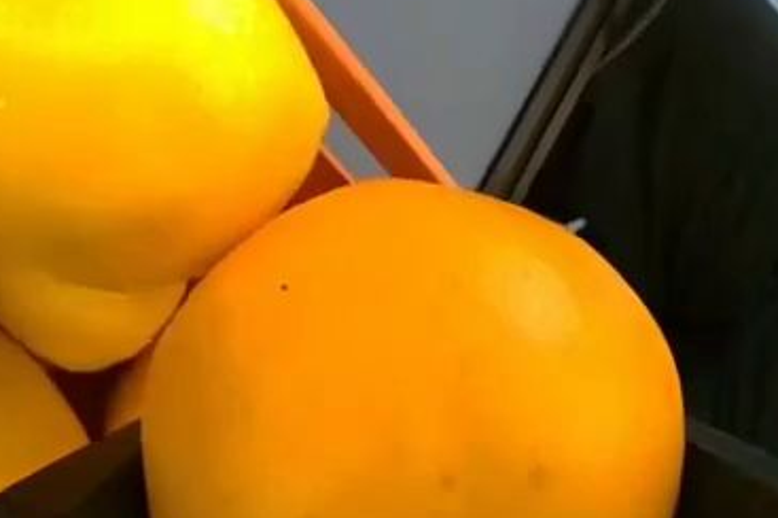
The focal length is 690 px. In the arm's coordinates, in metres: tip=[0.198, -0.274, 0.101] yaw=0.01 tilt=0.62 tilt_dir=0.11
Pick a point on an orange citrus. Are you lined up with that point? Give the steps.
Orange citrus: pixel (412, 432)
Going straight down, the gripper lands at: (145, 299)
Gap right in the image: about -0.022 m (as if seen from straight overhead; perspective puts the point's pixel right of the landing spot)
Gap up in the image: about 0.019 m (as if seen from straight overhead; perspective puts the point's pixel below the landing spot)
Image right, in the arm's axes = (cos(yaw), sin(yaw)) = (cos(0.01), sin(0.01)) = (1.000, 0.010)
Image up, in the arm's axes = (-sin(yaw), cos(yaw)) = (-0.010, 1.000)
Move = gap right * image right + gap up * image up = -0.022 * (1.000, 0.010) + 0.019 * (-0.010, 1.000) = (-0.022, 0.019) m
Target = tip + move = (0.198, -0.274) + (-0.022, 0.019) = (0.176, -0.255) m
Length of the move = sqrt((-0.022)^2 + 0.019^2) = 0.029 m
Lined up (within 0.02 m)? 0.029 >= 0.02, so no
